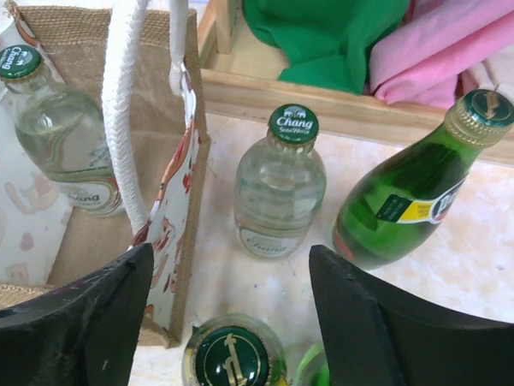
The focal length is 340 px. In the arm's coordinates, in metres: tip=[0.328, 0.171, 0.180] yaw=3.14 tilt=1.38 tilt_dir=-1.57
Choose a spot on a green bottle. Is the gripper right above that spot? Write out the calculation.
Green bottle: at (397, 205)
Going straight down, the gripper lands at: (235, 323)
Error right in the picture ≈ 0.107 m
Error up in the picture ≈ 0.053 m
Picture right, in the arm's axes = (cos(yaw), sin(yaw)) = (cos(3.14), sin(3.14)) = (-1.000, 0.002)
Picture up, in the arm's axes = (-sin(yaw), cos(yaw)) = (-0.002, -1.000)
Move = error right × picture right + error up × picture up = 0.107 × (-1.000, 0.002) + 0.053 × (-0.002, -1.000) = (-0.107, -0.053) m
Goal = tip + move = (0.328, 0.171) + (-0.107, -0.053) = (0.221, 0.118) m
Distance to move = √((-0.107)² + (-0.053)²) = 0.119 m
Lined up (within 0.02 m)? 0.119 ≥ 0.02, so no
